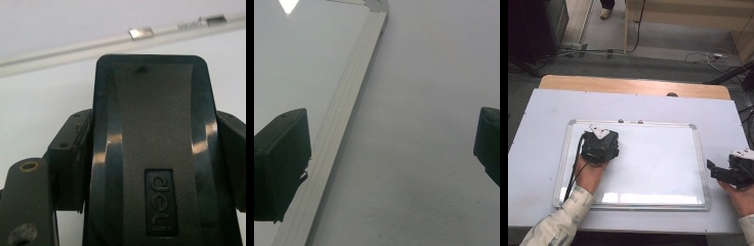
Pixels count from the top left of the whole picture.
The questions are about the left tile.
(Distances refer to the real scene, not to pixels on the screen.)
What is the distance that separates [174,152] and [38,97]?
11.0 centimetres

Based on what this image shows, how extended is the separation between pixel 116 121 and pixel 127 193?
2.8 centimetres

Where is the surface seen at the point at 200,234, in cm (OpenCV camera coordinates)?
(2.4, 3.4, 6.8)

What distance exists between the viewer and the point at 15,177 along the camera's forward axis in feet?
0.205

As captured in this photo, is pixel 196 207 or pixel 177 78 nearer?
pixel 196 207

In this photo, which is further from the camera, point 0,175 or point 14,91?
point 14,91

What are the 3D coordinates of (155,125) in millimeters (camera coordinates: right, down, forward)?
(13, 1, 86)

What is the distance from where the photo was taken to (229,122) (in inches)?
3.32

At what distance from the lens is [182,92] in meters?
0.094

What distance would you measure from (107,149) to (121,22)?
16.6 centimetres

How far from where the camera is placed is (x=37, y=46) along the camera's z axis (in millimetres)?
191

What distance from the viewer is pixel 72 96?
15.5 centimetres

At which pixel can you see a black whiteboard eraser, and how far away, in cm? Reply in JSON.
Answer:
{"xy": [154, 149], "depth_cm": 8.2}

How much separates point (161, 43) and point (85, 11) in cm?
8.9

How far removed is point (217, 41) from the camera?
0.187 meters

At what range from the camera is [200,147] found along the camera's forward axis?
0.083m

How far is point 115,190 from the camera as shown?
0.245 ft
